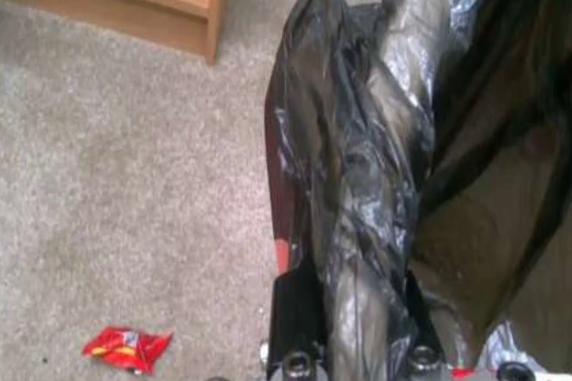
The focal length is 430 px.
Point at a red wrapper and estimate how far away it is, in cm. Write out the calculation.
Location: (128, 348)
Endpoints: (84, 345), (163, 353)
Size in pixels = sqrt((163 - 84)^2 + (353 - 345)^2) = 79 px
Actual size ≈ 7.6 cm
Distance from the camera = focal length * actual size / size in pixels = 430 * 7.6 / 79 = 41.4 cm
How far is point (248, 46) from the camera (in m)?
0.733
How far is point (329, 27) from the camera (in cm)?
13.6
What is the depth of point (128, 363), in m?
0.425
